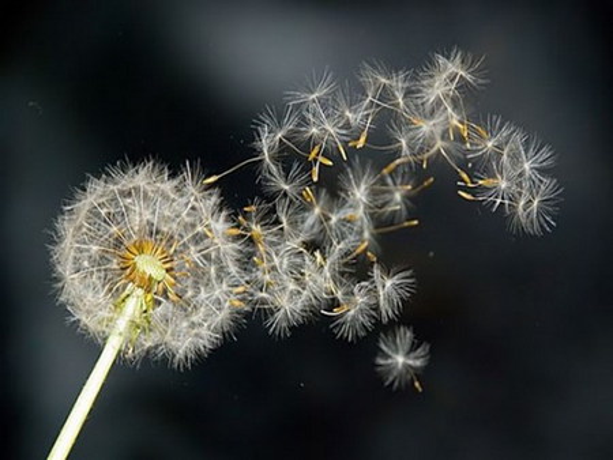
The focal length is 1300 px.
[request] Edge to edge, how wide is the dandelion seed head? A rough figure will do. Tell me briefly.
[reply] I'd put it at 4 centimeters.
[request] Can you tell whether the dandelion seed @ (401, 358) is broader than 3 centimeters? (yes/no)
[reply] no
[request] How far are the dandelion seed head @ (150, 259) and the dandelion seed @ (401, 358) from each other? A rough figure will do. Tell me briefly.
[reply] About 6 centimeters, straight-line.
